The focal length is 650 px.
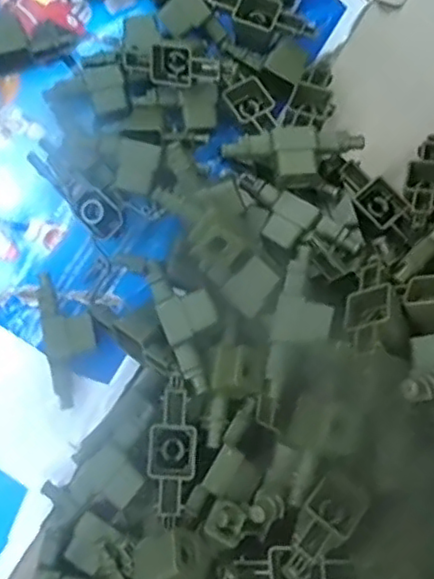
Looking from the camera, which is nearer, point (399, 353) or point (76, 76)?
point (399, 353)

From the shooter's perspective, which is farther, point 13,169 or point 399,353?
point 13,169

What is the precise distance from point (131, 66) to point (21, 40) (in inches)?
2.55

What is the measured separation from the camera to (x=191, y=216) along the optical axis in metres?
0.301

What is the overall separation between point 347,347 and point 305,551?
7.9 cm

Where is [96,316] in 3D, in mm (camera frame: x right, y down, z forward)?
(-61, 13, 324)

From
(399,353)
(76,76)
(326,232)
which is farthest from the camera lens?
(76,76)

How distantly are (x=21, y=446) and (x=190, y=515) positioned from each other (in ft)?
0.323

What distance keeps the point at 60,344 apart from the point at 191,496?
9.7 cm

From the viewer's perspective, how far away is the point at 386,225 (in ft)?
1.069

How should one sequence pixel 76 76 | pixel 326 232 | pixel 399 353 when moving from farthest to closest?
pixel 76 76 > pixel 326 232 > pixel 399 353

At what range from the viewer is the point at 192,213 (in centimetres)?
30.1

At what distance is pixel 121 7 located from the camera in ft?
1.209

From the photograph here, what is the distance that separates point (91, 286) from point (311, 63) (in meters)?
0.167

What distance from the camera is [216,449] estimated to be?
289mm

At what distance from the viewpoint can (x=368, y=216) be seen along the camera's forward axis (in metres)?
0.326

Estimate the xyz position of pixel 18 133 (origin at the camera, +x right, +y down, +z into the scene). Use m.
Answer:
(-0.111, -0.087, 0.356)

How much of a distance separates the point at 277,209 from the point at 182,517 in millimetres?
149

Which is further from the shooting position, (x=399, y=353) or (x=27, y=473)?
(x=27, y=473)

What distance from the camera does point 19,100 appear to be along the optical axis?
359 mm

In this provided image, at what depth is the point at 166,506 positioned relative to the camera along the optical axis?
28.2 cm

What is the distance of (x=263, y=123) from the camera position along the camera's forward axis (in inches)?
12.76

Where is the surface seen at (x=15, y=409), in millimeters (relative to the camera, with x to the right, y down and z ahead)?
(-103, 61, 328)
